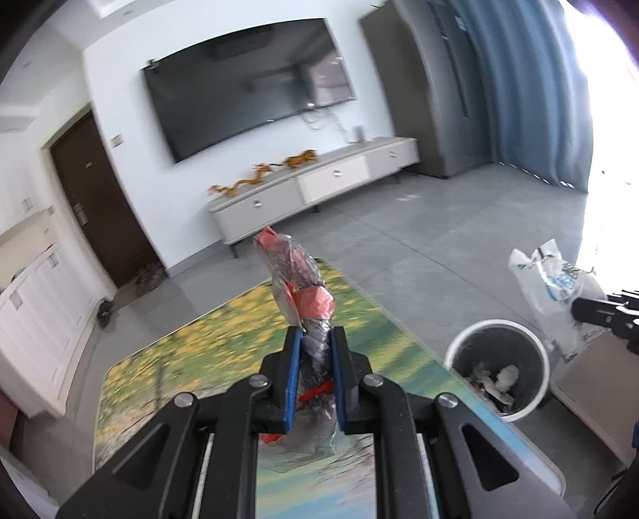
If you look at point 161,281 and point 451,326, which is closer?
point 451,326

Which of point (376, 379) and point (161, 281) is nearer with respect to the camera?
point (376, 379)

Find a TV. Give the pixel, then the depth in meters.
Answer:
[248,88], 1.417 meters

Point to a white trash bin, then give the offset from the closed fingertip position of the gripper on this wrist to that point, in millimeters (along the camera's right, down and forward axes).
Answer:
(497, 367), offset (465, 218, 331)

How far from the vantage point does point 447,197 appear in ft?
5.150

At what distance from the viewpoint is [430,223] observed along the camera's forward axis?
1360 millimetres

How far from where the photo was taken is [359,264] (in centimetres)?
123.5

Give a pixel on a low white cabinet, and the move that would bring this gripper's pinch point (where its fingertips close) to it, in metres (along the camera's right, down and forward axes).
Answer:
(320, 188), offset (0.029, -0.634, 1.620)

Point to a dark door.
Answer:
(96, 200)

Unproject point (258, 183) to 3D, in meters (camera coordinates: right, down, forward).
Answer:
(-0.414, -0.619, 1.655)

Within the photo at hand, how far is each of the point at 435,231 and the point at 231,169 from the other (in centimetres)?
150.0

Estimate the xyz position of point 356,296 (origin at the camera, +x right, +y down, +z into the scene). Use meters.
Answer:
(0.062, 0.043, 0.378)

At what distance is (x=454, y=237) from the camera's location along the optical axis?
1.173 metres

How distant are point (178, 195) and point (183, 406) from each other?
195.7 cm

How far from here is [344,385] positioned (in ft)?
0.254

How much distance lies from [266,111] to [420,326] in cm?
176.4

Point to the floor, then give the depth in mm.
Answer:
(459, 240), 1139 mm

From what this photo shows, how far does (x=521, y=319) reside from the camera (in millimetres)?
660

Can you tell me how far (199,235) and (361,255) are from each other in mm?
1330

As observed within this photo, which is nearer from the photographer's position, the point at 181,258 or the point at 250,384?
the point at 250,384

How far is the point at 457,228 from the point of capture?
4.037 ft

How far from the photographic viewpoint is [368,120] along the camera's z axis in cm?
194.5
